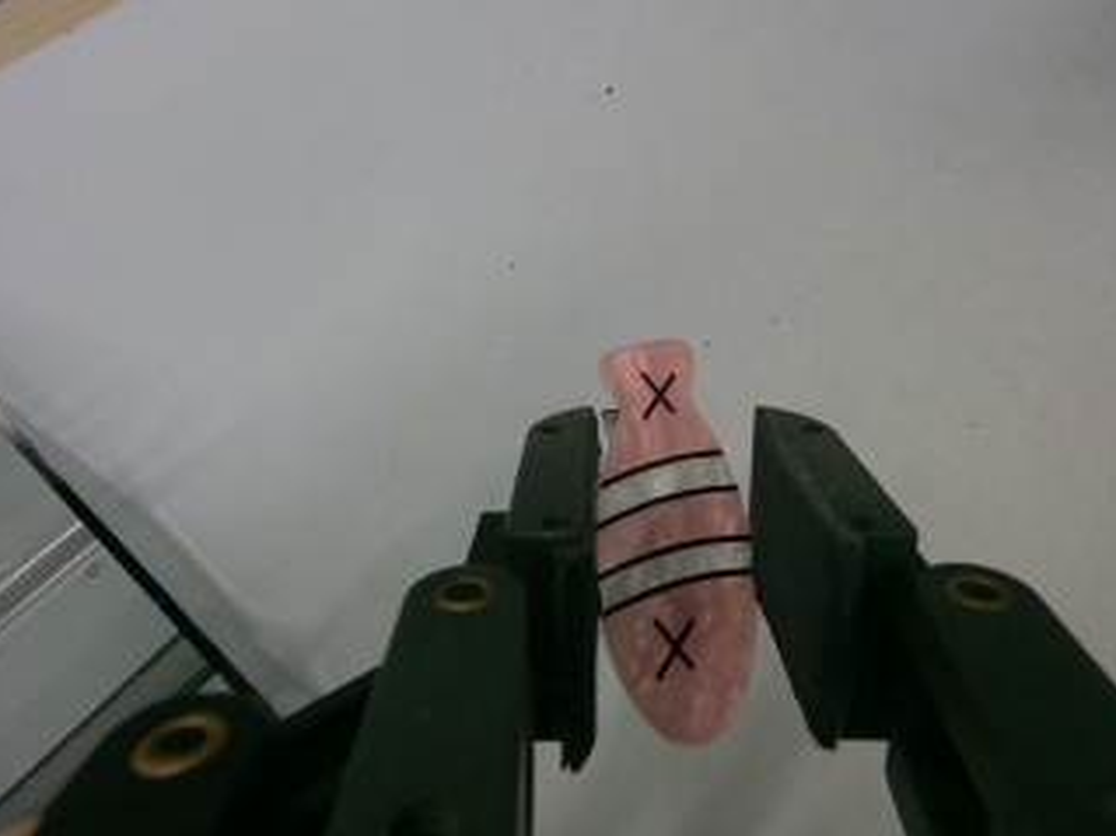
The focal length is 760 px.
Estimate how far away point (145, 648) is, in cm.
15.3
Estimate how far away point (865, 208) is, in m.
0.207
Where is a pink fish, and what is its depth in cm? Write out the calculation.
Position in the image: (669, 515)
Endpoints: (652, 345), (692, 742)
Size in pixels = √((692 − 652)² + (742 − 345)²) = 399 px
Physical size ≈ 4.9 cm
Distance = focal length × physical size / size in pixels = 760 × 4.9 / 399 = 9.3 cm
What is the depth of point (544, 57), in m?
0.253
